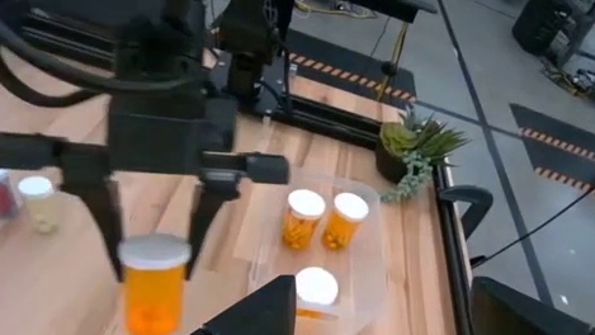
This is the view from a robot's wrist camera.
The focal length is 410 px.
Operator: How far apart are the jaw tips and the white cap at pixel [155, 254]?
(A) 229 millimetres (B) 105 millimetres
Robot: (A) 229 millimetres
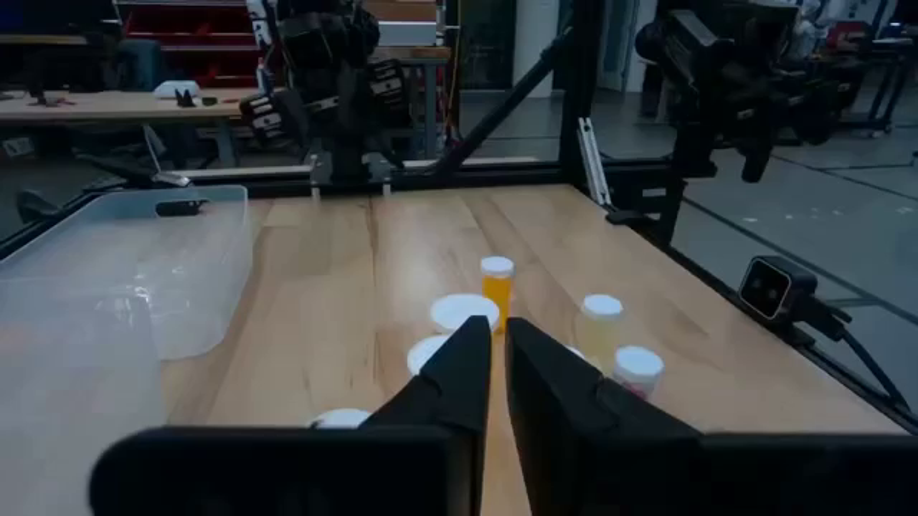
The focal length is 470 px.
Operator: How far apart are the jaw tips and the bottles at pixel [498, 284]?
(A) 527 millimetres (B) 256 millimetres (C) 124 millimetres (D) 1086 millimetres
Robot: (B) 256 millimetres
